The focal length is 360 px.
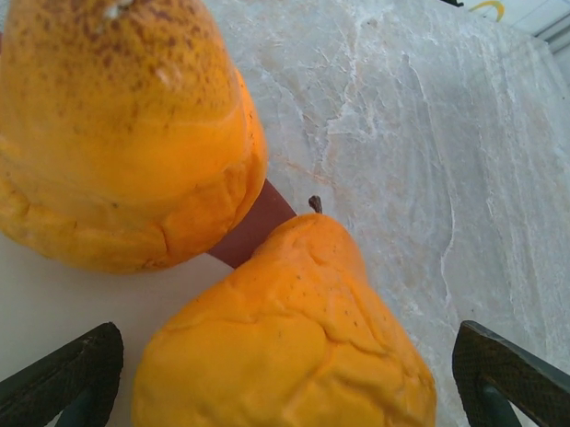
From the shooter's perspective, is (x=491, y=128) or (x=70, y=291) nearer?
(x=70, y=291)

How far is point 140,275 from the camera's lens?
0.359 ft

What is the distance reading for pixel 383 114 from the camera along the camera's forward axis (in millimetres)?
214

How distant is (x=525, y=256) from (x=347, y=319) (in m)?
0.245

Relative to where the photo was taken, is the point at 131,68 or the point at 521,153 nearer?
the point at 131,68

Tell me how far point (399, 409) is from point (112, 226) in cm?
6.2

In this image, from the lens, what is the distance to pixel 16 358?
88 millimetres

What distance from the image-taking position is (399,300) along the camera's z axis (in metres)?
0.173

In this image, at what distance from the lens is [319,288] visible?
2.98 inches

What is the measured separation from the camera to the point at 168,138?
4.7 cm

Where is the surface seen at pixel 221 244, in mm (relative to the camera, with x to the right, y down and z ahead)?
(-22, 11, 126)

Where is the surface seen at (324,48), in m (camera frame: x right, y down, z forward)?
(0.022, -0.093, 0.203)

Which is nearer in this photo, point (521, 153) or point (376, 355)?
point (376, 355)

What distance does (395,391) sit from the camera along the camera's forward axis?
0.215 feet

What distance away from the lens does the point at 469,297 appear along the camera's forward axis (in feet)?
0.672

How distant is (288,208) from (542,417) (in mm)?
99

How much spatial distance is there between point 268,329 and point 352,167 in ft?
0.442

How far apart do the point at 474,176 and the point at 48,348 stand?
0.259m

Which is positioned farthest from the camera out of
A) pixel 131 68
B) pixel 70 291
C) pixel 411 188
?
pixel 411 188

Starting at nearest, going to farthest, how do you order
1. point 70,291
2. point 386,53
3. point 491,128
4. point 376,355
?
1. point 376,355
2. point 70,291
3. point 386,53
4. point 491,128

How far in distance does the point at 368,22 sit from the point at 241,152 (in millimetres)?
216

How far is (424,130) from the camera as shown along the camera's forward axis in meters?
0.234

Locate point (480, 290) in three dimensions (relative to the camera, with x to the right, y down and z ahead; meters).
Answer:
(0.116, 0.046, 0.213)
